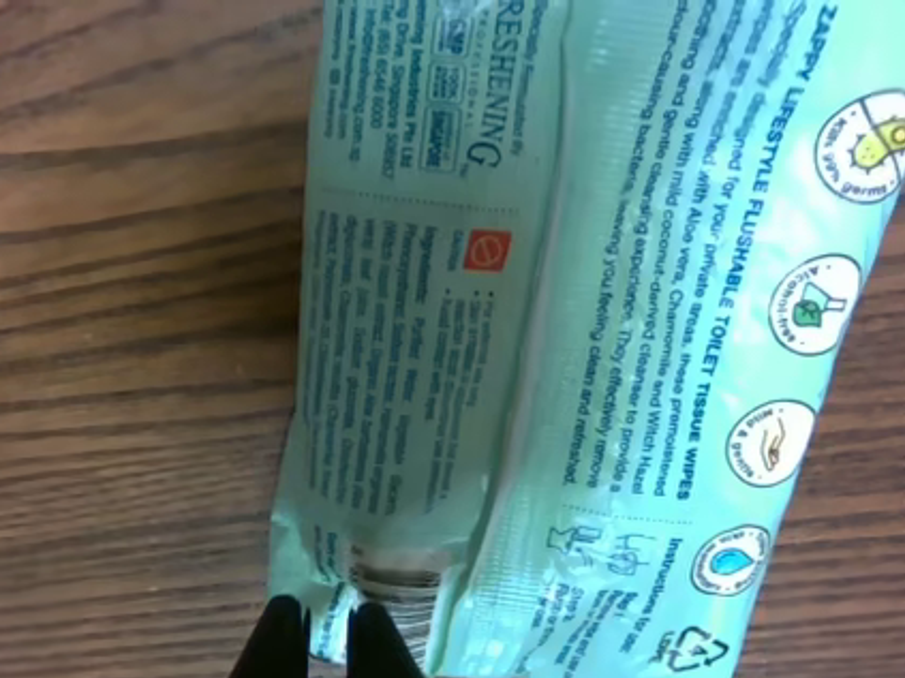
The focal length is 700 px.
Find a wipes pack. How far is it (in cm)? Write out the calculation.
Position in the image: (615, 321)
Opposite edges: (303, 298), (833, 368)
Apparent size = sqrt((833 - 303)**2 + (368 - 298)**2) = 535 px
Physical size ~ 6.5 cm
Depth = focal length * physical size / apparent size = 700 * 6.5 / 535 = 8.5 cm
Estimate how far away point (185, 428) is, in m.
0.12
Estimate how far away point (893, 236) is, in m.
0.11
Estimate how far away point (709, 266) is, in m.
0.08
